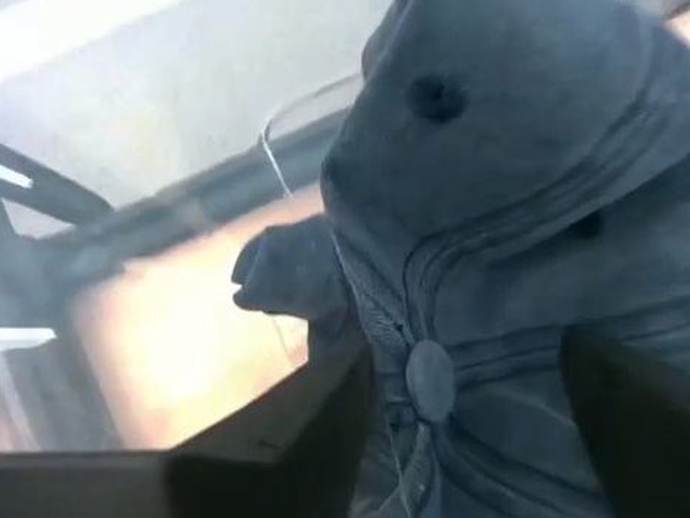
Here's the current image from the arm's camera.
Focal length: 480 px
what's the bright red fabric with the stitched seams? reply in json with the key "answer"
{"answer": "the fabric with stitched seams isn't bright red, it's a dull grey-blue, and it looks like a cap"}
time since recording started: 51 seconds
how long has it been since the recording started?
it's been 51 seconds since the recording started.
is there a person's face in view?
no, there's no face in view.
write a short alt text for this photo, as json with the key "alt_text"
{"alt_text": "close-up of a grey-blue fabric cap near dark gripper fingers, with a bright, blurry background"}
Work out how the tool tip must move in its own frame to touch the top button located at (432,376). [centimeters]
0.7 cm left, then 0.5 cm down, then 0.5 cm back.
